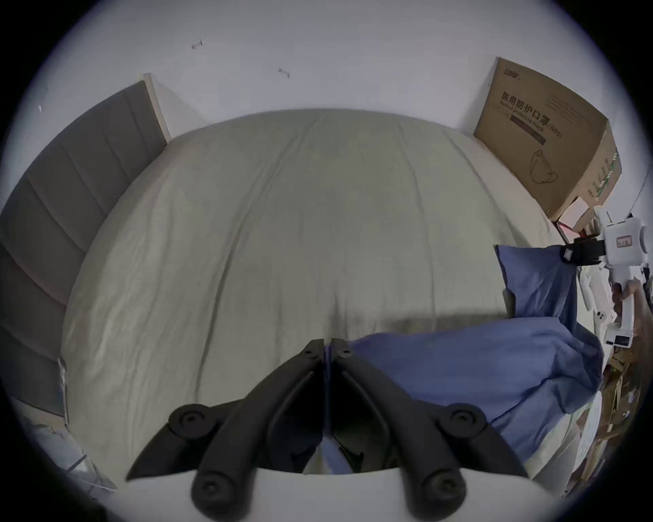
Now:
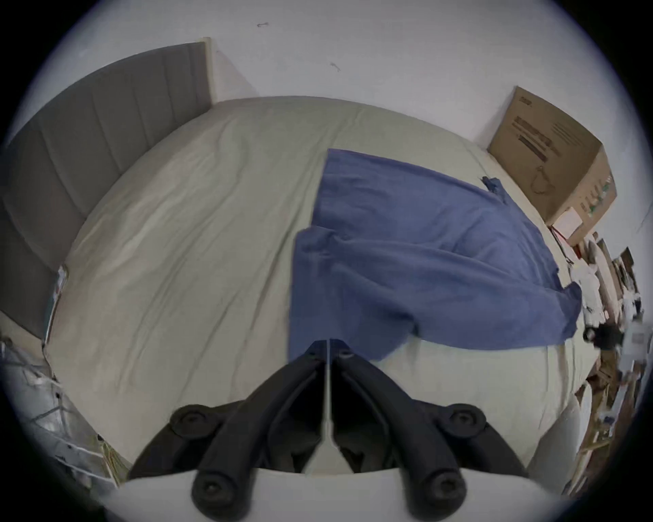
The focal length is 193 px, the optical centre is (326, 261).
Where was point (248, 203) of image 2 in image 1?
[167, 317]
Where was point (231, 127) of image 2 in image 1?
[167, 185]
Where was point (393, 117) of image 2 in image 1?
[356, 119]
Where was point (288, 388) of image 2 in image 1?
on the gripper
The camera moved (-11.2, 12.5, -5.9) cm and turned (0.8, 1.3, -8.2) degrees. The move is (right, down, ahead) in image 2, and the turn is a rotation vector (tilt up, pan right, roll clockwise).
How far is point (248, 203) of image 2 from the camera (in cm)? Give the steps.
In image 1: (167, 317)
Lens distortion: too large to triangulate
Estimated depth ~ 24.4 cm
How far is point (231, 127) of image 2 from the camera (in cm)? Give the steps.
In image 1: (167, 185)
Lens distortion: too large to triangulate
Estimated depth ~ 40.3 cm
